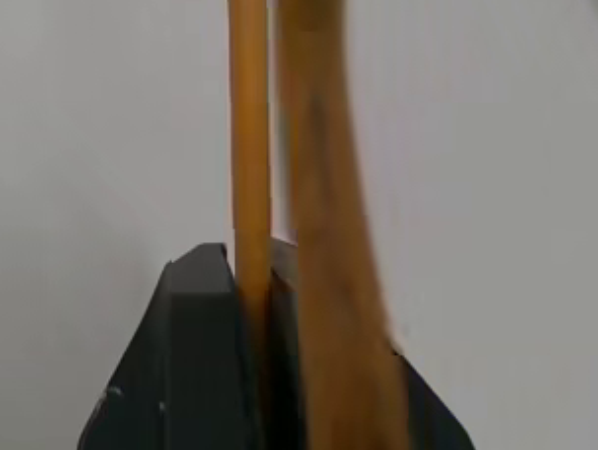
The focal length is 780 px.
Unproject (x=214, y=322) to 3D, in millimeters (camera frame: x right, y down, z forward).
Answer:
(-8, 9, 73)

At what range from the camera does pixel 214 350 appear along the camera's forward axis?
0.231 ft

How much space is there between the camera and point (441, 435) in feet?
0.235

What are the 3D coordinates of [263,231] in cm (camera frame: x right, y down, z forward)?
(-0.4, 0.1, 8.3)

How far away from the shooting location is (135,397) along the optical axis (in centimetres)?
6.8

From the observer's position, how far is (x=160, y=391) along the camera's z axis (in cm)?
6.8

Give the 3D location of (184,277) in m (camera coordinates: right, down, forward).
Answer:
(-0.012, 0.005, 0.079)

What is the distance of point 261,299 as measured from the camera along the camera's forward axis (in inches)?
3.12

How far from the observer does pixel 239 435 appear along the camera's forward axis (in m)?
0.064

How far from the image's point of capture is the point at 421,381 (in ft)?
0.246

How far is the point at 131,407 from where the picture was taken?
0.220ft

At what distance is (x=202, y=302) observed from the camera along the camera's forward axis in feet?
0.244
